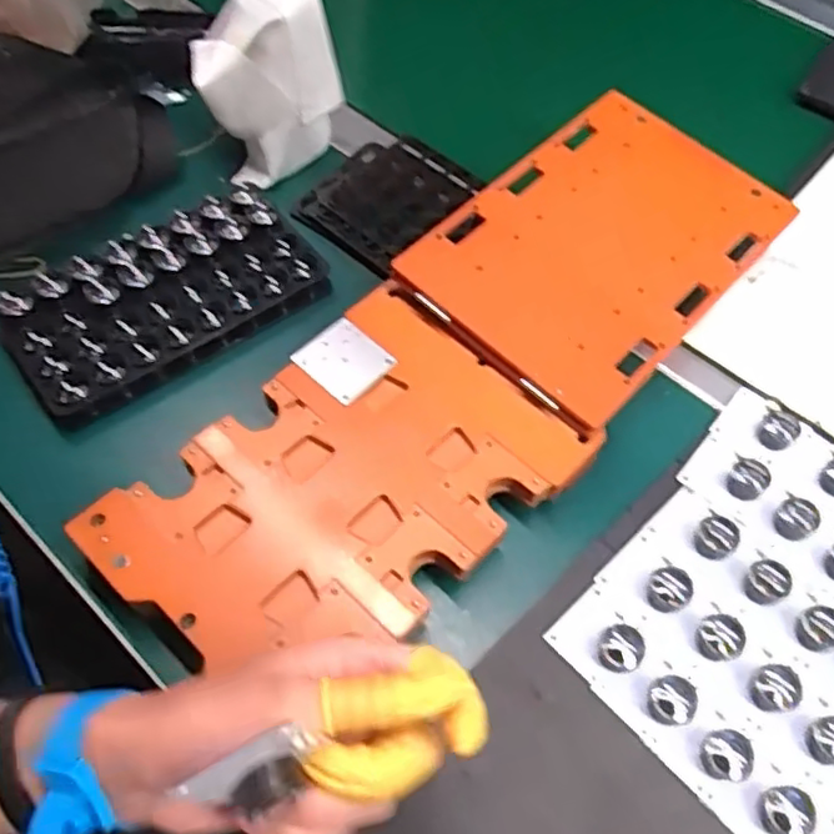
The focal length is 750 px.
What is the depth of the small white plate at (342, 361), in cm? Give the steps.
Endpoints: (315, 336), (372, 386)
True size ≈ 4.6 cm
Size in pixels = sqrt((372 - 315)^2 + (386 - 336)^2) = 76 px
Distance from the camera = focal length * true size / size in pixels = 750 * 4.6 / 76 = 45.4 cm
